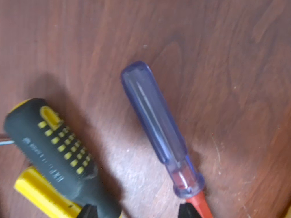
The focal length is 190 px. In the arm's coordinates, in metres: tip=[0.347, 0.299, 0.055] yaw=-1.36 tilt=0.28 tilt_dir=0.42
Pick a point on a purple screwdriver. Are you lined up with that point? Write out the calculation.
Purple screwdriver: at (156, 118)
Spot straight below the gripper: (144, 170)
Error right in the image ~ 0.007 m
Error up in the image ~ 0.039 m
Image right, in the arm's axes = (cos(yaw), sin(yaw)) = (cos(-1.36), sin(-1.36)) = (0.209, -0.978)
Image up, in the arm's axes = (-sin(yaw), cos(yaw)) = (0.978, 0.209)
Move = error right * image right + error up * image up = 0.007 * (0.209, -0.978) + 0.039 * (0.978, 0.209) = (0.040, 0.001) m
New position = tip + move = (0.347, 0.299) + (0.040, 0.001) = (0.387, 0.300) m
Length of the move = sqrt(0.040**2 + 0.001**2) = 0.040 m
Lined up (within 0.02 m)? 0.040 >= 0.02, so no
